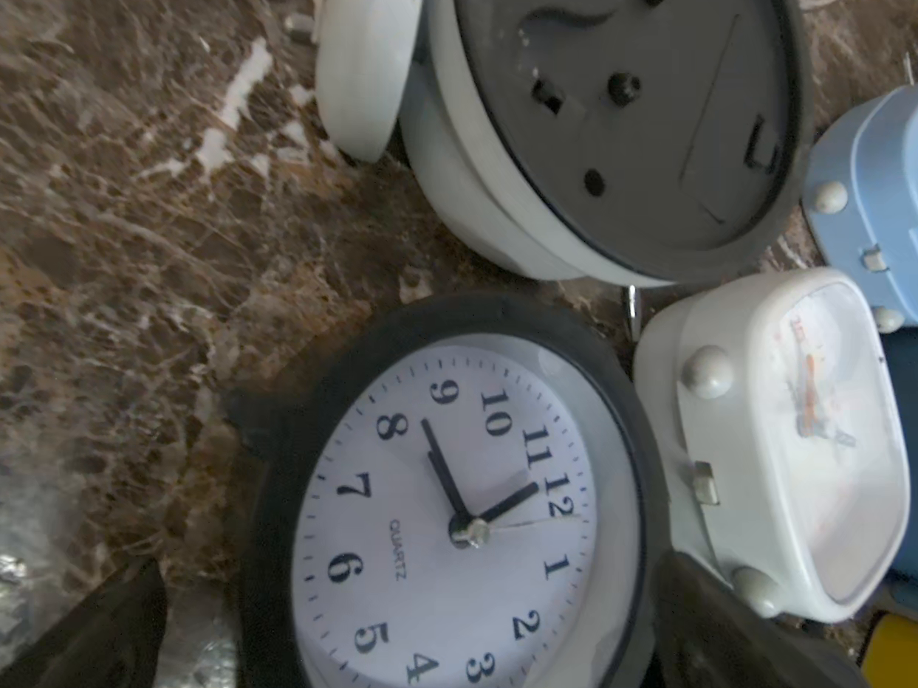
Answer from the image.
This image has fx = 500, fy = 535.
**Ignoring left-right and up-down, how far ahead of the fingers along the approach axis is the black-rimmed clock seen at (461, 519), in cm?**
1.7 centimeters

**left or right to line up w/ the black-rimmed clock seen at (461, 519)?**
right

